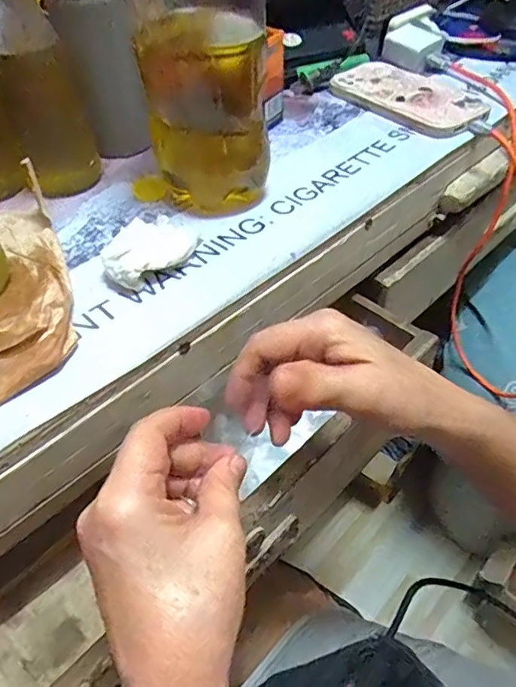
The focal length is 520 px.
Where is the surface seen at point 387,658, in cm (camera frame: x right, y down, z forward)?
(9.2, 22.3, 36.4)

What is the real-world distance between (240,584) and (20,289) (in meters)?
0.265

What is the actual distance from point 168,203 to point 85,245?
3.22 inches

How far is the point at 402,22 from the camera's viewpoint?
0.637 m

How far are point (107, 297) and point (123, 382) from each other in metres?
0.071

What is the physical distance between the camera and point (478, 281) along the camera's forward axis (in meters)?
0.723

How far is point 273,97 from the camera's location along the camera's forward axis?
523 mm

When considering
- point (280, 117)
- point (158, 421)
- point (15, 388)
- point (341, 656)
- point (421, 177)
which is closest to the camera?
point (158, 421)

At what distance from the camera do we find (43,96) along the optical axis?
403 mm

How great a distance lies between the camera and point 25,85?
397 millimetres

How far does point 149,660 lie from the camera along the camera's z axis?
19.1 cm

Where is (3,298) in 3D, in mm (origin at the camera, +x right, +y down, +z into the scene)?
(-182, -33, 368)

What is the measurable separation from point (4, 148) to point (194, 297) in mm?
225

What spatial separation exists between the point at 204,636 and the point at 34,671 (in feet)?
0.806

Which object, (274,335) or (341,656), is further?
(341,656)

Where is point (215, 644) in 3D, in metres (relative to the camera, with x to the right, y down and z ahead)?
(-0.016, 0.115, 0.197)

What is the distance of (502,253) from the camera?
72.0cm

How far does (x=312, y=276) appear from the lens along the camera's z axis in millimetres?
425

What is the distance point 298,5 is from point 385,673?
2.190 feet

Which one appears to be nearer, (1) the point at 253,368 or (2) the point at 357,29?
(1) the point at 253,368

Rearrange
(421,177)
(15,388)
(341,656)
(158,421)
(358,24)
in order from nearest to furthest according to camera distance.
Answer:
(158,421)
(15,388)
(341,656)
(421,177)
(358,24)

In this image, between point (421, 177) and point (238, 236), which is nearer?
point (238, 236)

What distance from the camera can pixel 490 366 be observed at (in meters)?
0.674
